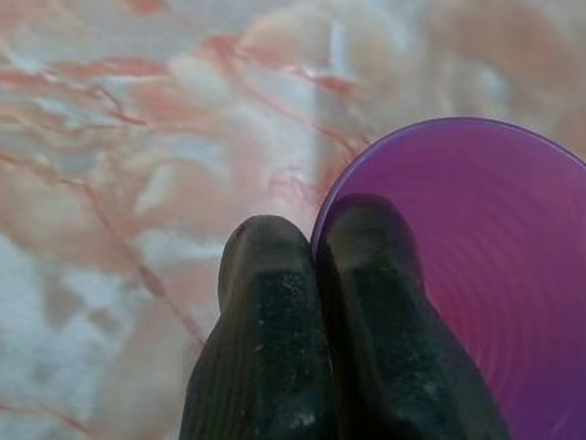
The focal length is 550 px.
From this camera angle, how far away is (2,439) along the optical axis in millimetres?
160

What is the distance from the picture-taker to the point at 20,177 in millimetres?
190

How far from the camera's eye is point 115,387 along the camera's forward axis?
17.3cm

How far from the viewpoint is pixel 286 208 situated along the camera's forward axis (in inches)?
8.24

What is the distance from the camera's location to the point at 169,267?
19.1cm

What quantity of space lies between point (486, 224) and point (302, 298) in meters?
0.080

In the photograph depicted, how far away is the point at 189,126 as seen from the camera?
21.3 centimetres

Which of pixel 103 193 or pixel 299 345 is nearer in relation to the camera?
pixel 299 345

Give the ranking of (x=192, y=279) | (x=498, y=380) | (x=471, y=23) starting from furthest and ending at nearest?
(x=471, y=23), (x=192, y=279), (x=498, y=380)

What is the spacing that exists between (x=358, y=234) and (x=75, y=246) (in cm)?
12.8

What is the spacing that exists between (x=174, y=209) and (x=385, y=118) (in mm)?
100

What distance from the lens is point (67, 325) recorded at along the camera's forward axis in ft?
0.577

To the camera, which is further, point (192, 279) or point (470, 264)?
point (192, 279)

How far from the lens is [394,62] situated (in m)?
0.250

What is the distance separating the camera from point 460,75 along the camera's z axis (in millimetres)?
256

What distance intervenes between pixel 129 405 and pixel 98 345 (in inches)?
0.86

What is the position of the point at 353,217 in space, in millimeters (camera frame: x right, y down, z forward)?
(10, 0, 96)

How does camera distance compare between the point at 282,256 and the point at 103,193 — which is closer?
the point at 282,256

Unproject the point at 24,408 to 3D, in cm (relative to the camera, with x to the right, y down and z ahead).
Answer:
(-8.2, 5.8, 16.4)

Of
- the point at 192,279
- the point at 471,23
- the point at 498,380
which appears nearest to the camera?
the point at 498,380

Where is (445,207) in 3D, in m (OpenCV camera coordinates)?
(0.037, -0.003, 0.135)

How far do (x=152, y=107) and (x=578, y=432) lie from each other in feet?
0.570
